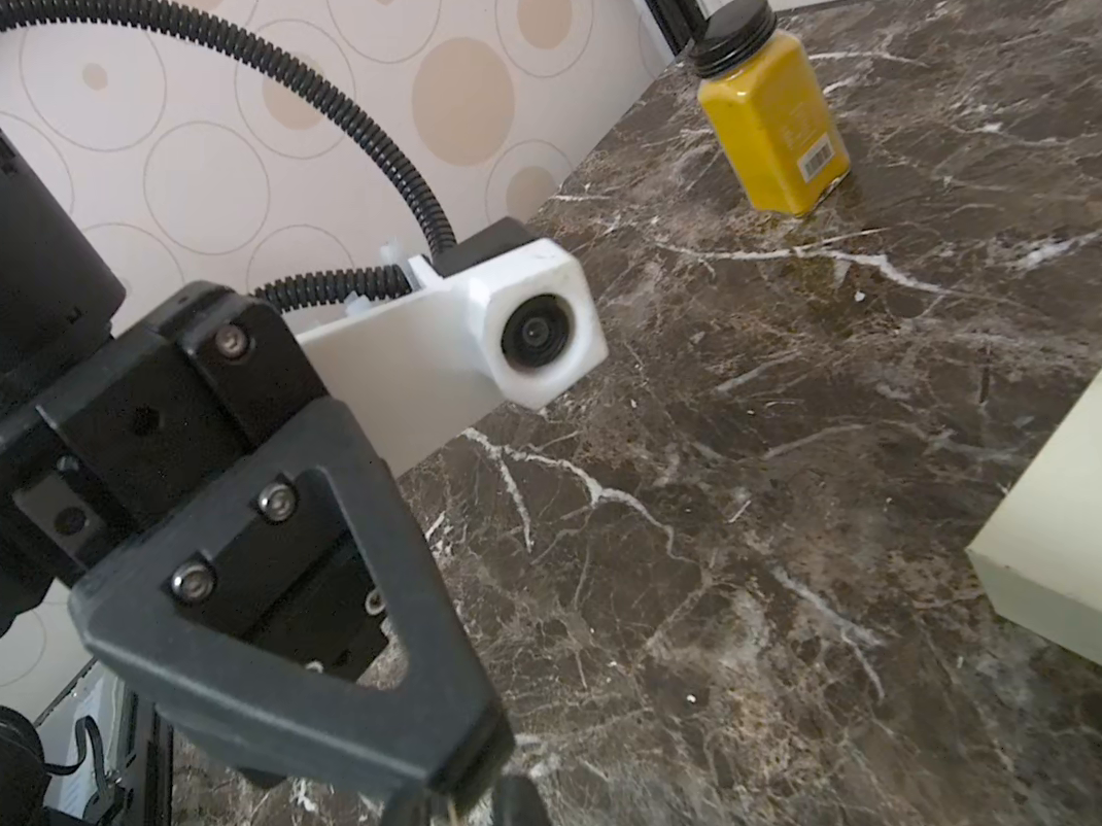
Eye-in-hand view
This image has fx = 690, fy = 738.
Taking its longest dimension, the yellow jar measures about 4.4in.
Relative to the camera, the yellow jar sits at a depth of 13.8in.
